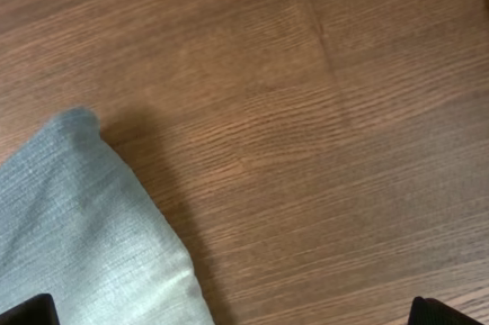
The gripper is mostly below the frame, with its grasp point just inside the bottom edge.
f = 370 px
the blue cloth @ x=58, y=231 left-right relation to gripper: Left
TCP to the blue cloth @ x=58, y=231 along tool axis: 0.10 meters
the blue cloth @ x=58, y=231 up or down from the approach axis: Down
